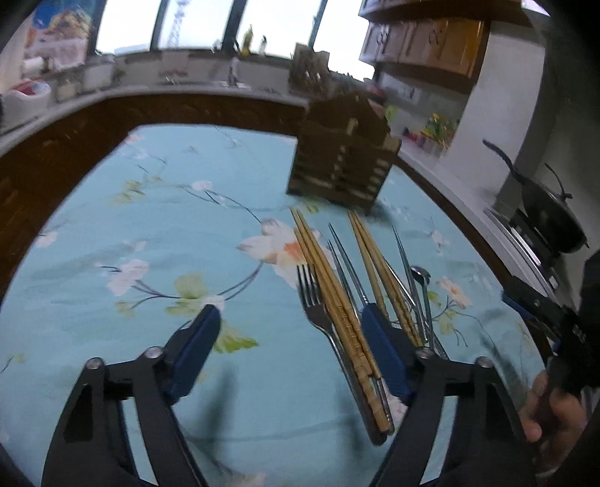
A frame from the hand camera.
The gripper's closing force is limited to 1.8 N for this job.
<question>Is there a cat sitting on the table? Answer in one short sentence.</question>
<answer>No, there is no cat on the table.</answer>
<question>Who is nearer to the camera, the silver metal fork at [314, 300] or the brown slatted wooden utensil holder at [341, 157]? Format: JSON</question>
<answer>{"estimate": "silver metal fork"}</answer>
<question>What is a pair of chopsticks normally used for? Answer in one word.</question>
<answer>Eating</answer>
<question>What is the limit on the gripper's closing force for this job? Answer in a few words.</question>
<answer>1.8 N</answer>
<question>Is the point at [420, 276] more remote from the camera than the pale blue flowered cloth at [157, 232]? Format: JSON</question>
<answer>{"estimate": true}</answer>
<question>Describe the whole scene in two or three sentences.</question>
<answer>A kitchen table covered with a light blue floral cloth holds a fork, chopsticks and other metal utensils, with a brown slatted holder behind them. Dark gripper fingers reach in from the bottom of the view. Counters, wooden cabinets, windows and a dark pan on a stove are in the background.</answer>
